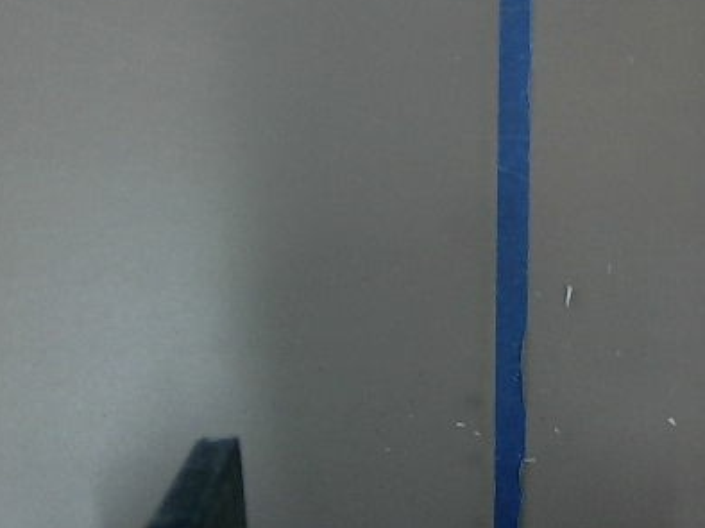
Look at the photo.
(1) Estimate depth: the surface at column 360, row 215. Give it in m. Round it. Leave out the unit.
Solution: 0.26
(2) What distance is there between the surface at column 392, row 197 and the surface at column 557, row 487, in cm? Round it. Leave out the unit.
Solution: 11
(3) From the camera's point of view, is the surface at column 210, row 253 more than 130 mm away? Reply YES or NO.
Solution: YES
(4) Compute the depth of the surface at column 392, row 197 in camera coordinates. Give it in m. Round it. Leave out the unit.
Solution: 0.26
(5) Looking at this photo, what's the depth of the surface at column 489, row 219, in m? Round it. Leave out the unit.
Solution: 0.25
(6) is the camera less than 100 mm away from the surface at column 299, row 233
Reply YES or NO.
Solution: NO
